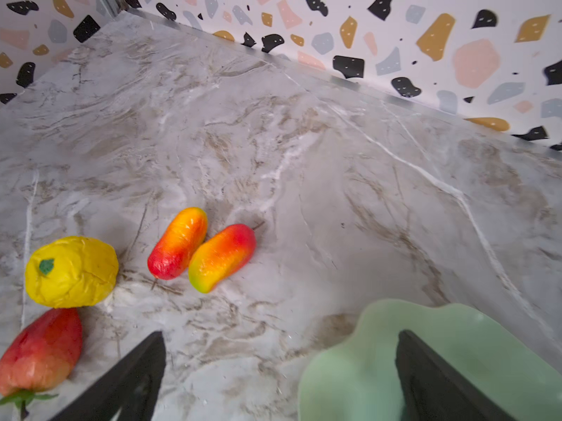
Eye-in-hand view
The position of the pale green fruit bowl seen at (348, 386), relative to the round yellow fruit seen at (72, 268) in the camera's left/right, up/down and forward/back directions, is 251 mm right, 92 mm down and 15 mm back.
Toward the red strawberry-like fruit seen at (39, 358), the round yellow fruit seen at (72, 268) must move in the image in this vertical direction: down.
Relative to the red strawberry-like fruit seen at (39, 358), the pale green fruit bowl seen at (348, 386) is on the right in the image.
